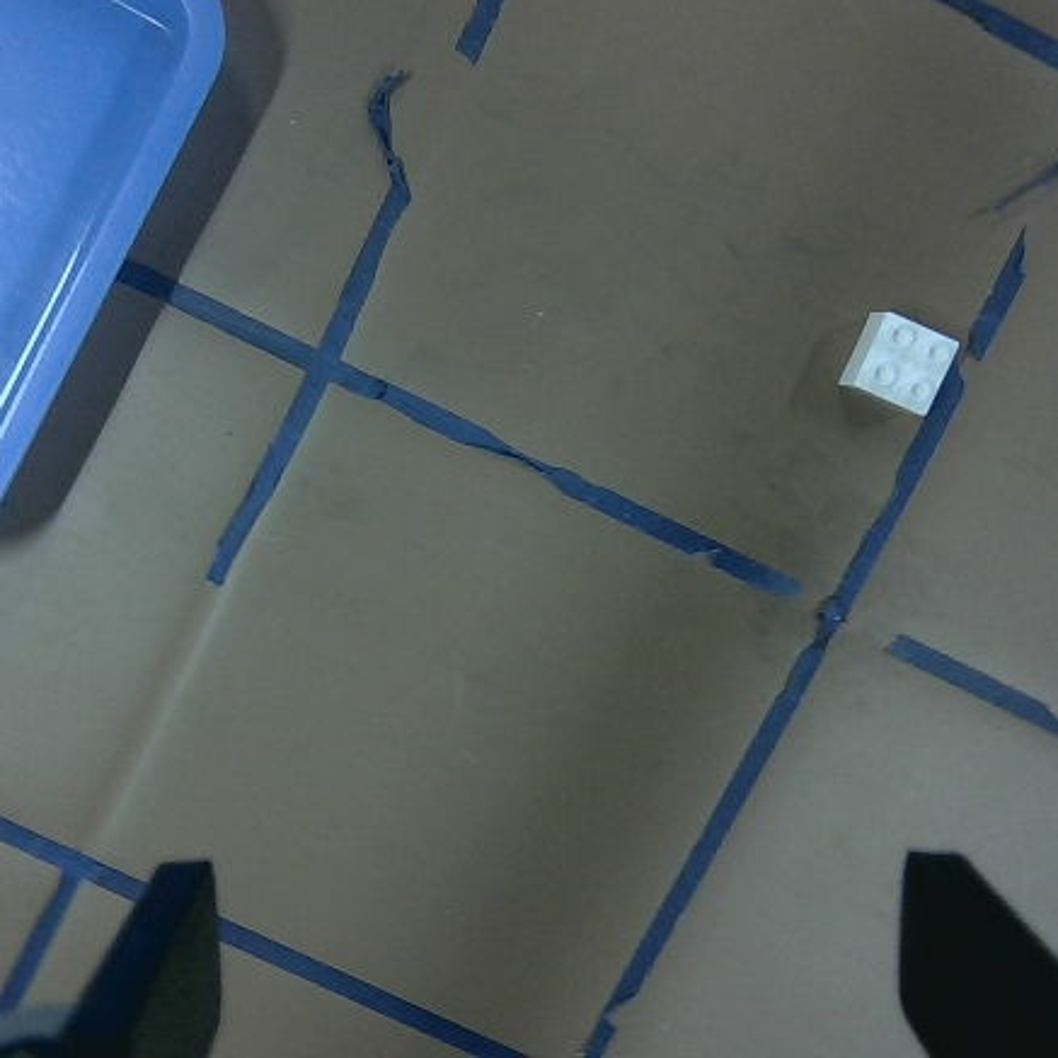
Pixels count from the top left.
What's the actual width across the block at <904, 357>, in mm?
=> Approximately 35 mm
